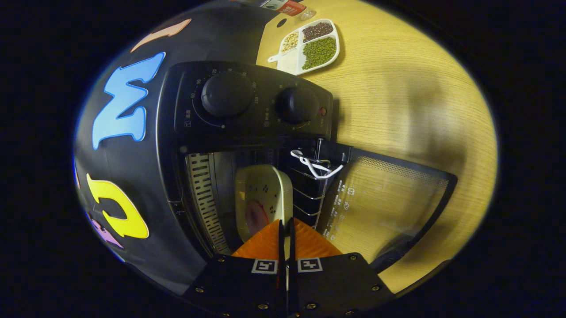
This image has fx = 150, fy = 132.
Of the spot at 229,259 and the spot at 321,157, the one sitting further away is the spot at 321,157.
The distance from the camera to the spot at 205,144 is 9.0 cm.
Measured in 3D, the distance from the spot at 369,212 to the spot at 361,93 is 16.0 cm.
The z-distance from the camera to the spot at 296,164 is 15.5 cm.
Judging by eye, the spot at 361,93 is 13.4 cm from the camera.
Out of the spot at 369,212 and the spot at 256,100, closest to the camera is the spot at 256,100.
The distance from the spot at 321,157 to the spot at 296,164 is 2.9 cm.
